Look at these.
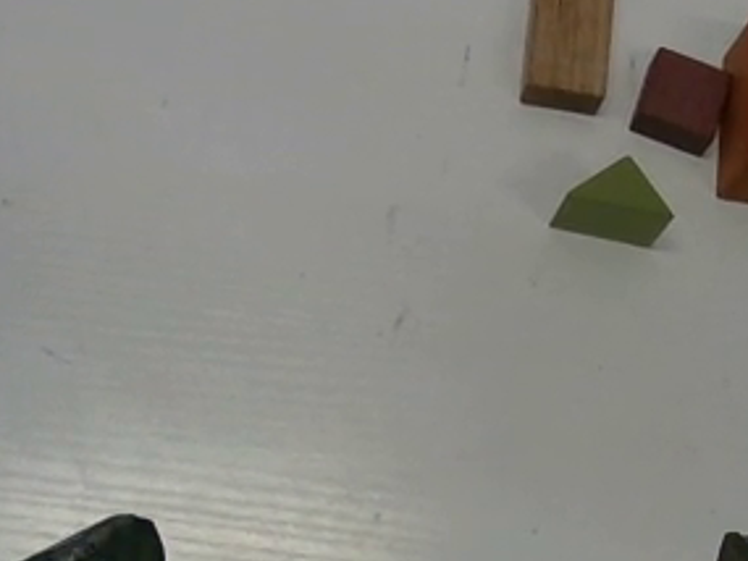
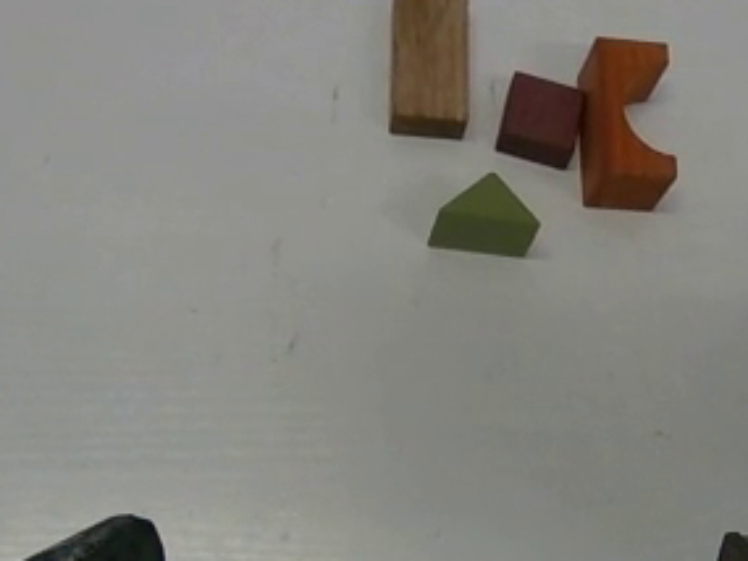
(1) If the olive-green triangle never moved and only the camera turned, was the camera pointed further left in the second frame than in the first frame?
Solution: no
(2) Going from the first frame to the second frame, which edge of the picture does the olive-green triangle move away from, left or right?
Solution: right
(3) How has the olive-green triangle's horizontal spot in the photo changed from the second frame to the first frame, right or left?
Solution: right
